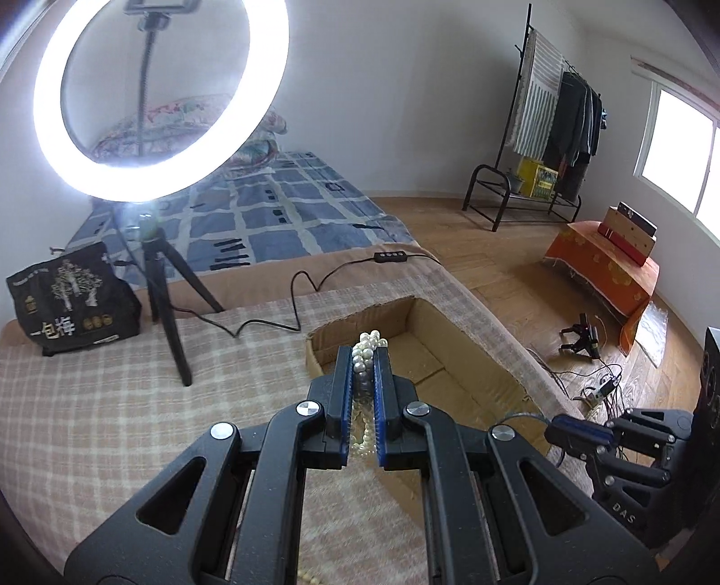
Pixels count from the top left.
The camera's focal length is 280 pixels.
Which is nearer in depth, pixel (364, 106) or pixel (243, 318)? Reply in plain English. Should be pixel (243, 318).
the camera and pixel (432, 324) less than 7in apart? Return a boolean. false
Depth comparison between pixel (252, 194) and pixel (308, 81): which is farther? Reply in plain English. That's pixel (308, 81).
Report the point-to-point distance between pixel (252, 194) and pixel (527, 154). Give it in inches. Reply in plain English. I get 69.8in.
